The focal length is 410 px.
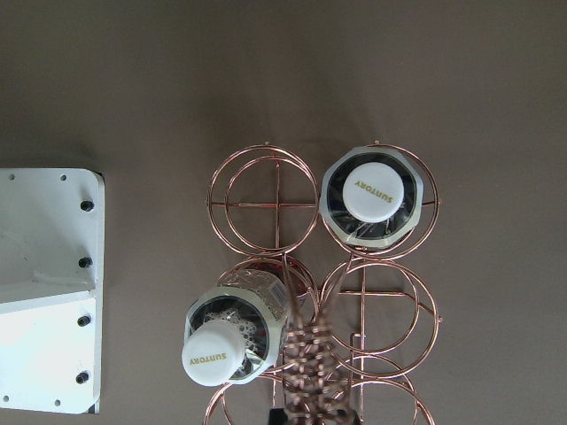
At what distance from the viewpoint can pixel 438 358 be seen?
412 mm

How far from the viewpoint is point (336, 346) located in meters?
0.423

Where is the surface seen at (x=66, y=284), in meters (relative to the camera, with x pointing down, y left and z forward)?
(0.074, 0.230, 0.436)

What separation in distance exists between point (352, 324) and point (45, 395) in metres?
0.340

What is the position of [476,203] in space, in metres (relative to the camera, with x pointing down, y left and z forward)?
(-0.012, -0.191, 0.410)

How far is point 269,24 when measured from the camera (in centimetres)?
43.3

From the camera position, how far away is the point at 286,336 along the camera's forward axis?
0.869 feet

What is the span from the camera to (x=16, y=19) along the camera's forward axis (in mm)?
462

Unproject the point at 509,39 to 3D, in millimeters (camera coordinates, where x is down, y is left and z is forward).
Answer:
(-175, -224, 408)

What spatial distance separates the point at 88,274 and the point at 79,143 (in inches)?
5.62

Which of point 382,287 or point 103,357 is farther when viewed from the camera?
point 103,357

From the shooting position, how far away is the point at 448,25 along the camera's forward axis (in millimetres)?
414

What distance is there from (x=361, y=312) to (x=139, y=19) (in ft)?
1.284

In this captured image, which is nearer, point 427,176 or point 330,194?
point 330,194

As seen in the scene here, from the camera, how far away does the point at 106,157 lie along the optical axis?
1.475 ft

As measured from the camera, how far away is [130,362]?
44.4 centimetres

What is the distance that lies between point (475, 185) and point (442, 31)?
6.25 inches

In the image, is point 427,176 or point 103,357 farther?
point 103,357

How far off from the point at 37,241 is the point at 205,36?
285mm

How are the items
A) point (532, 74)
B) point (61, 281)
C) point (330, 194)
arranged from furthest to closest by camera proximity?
point (61, 281) > point (532, 74) > point (330, 194)

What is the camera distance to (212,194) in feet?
1.436

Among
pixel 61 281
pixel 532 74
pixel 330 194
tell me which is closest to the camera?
pixel 330 194

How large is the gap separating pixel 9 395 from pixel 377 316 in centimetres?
41.1
